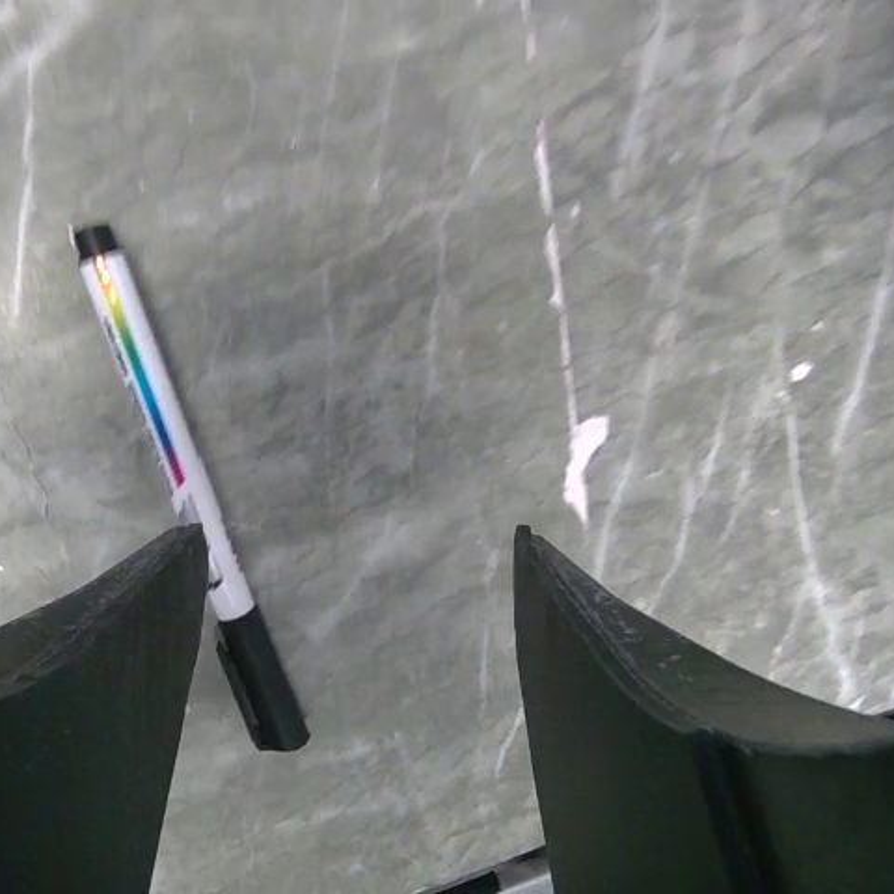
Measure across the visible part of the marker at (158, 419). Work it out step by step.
Real span ≈ 14.4 cm
Endpoints: (84, 227), (286, 750)
Span in pixels = √((286 − 84)² + (750 − 227)²) = 561 px
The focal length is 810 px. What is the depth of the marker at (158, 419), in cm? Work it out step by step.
Distance = focal length × real span ÷ span in pixels = 810 × 14.4 ÷ 561 = 20.8 cm
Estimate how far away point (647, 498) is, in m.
0.249
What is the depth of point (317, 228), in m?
0.205
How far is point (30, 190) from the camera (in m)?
0.184
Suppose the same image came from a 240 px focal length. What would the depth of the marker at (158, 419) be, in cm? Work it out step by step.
Distance = focal length × real span ÷ span in pixels = 240 × 14.4 ÷ 561 = 6.2 cm
